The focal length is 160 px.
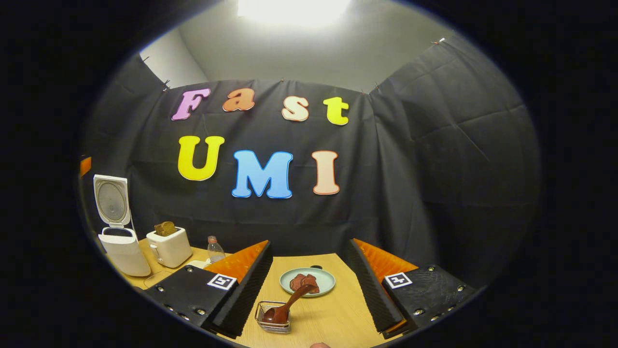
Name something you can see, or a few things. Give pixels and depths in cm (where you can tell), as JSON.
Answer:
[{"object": "wire holder", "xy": [273, 323]}, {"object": "bench", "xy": [333, 319]}, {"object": "toaster", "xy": [169, 247]}, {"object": "bottle", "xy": [214, 249], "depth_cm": 38.3}]

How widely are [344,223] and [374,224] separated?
0.623ft

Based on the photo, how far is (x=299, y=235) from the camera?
811 millimetres

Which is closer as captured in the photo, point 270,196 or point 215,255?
point 215,255

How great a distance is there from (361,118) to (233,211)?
1.157 metres

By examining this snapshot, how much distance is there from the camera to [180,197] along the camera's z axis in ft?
2.303

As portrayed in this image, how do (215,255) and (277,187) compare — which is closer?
(215,255)

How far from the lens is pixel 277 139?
90.8 centimetres

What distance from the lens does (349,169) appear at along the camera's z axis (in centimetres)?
94.8

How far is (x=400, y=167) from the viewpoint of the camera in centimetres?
83.0

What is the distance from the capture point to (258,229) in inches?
30.66

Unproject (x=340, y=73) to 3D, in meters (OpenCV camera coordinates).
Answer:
(0.416, -1.627, 1.672)

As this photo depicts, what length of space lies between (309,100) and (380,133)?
23.41 inches

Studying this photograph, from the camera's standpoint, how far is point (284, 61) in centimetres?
157.0

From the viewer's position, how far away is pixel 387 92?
3.210ft

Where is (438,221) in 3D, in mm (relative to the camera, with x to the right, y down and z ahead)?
(618, 242, 524)

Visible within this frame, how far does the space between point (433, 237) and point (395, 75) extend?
1323 mm
